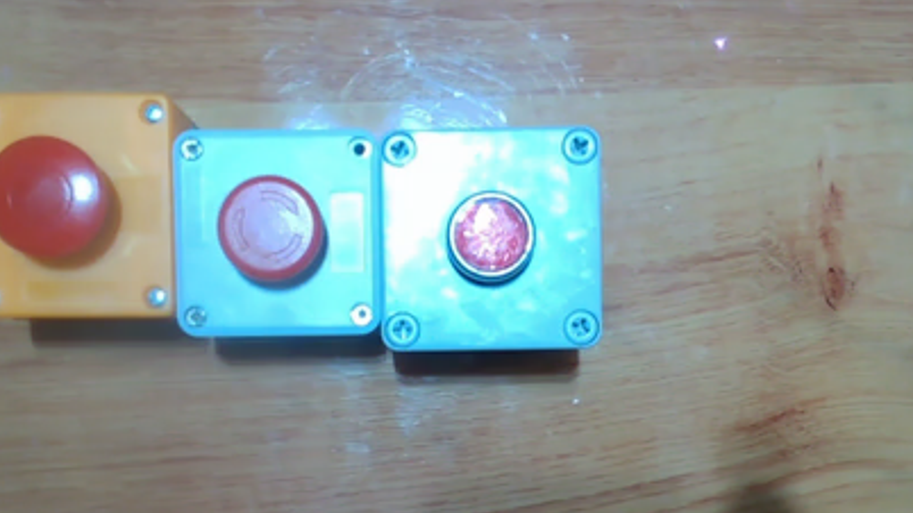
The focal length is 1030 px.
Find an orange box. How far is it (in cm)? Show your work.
Pixel: (82, 219)
Edge pixels: (79, 94), (79, 316)
Size in pixels = 316 - 94 = 222 px
True size: about 7.8 cm
Distance from the camera = focal length * true size / size in pixels = 1030 * 7.8 / 222 = 36.2 cm
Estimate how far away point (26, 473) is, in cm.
43.0
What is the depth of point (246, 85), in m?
0.425
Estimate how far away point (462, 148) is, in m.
0.341
